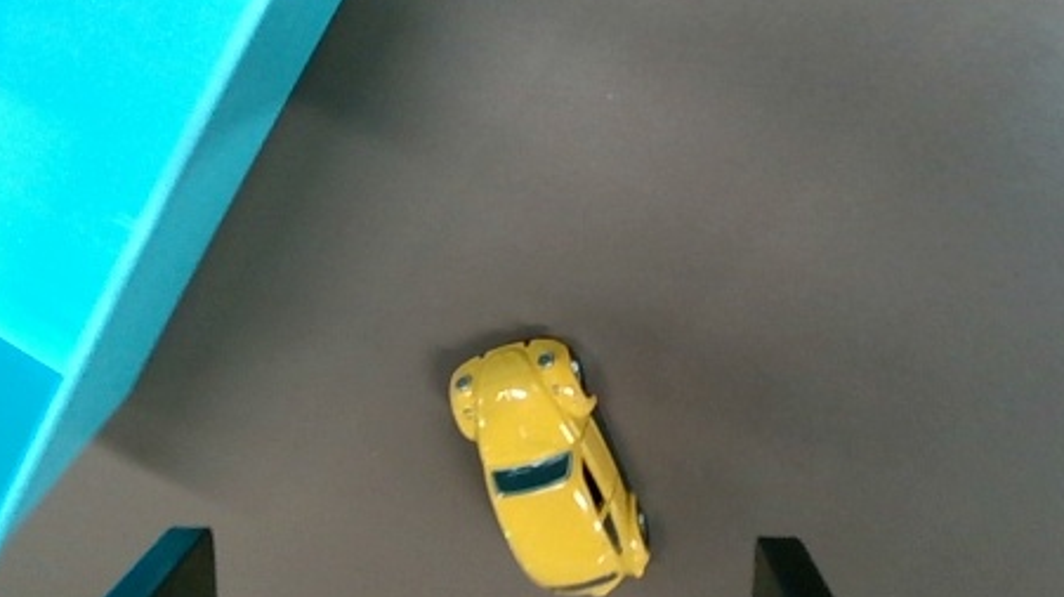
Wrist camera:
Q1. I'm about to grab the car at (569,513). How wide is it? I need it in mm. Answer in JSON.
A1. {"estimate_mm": 47}

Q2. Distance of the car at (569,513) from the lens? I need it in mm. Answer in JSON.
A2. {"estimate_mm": 316}

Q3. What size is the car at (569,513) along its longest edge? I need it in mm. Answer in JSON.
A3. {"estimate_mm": 101}

